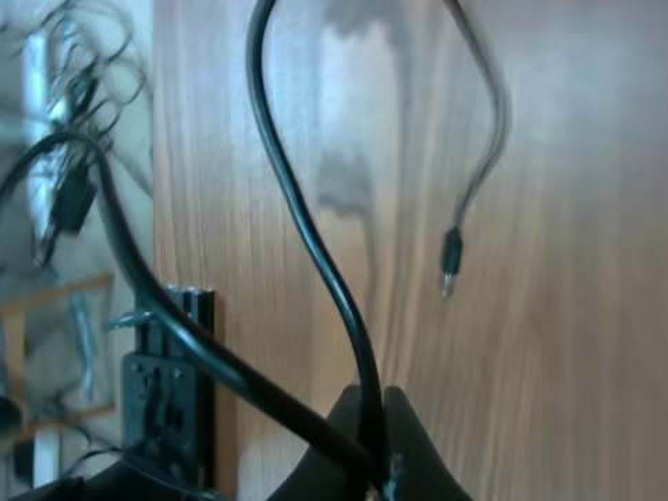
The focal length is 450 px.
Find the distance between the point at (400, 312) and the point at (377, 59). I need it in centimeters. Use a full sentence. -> Taking depth into account, the point at (400, 312) and the point at (377, 59) are 17.5 cm apart.
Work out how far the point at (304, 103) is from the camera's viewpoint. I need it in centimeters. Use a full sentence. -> The point at (304, 103) has a depth from the camera of 32.9 cm.
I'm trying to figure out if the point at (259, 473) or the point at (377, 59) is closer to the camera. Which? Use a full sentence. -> In the comparison between the point at (259, 473) and the point at (377, 59), the closer to the camera is the point at (377, 59).
